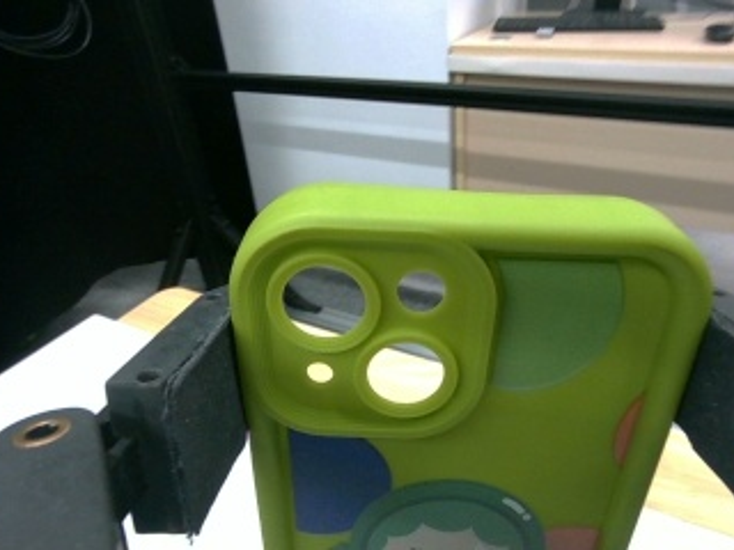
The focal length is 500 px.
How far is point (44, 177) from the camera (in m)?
1.248
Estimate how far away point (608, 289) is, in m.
0.078
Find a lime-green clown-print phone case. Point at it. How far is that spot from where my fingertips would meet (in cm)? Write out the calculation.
Where the fingertips would meet: at (453, 303), depth: about 11.2 cm
Lime-green clown-print phone case: at (459, 418), depth: about 8.3 cm
Ahead = object depth - fingertip depth = 8.3 - 11.2 = -2.9 cm
Right of the fingertips: about -0.1 cm
Down from the fingertips: about 1.7 cm
Straight-line distance = sqrt(ahead^2 + right^2 + down^2) = sqrt((-2.9)^2 + (-0.1)^2 + 1.7^2) = 3.4 cm
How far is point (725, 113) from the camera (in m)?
0.807
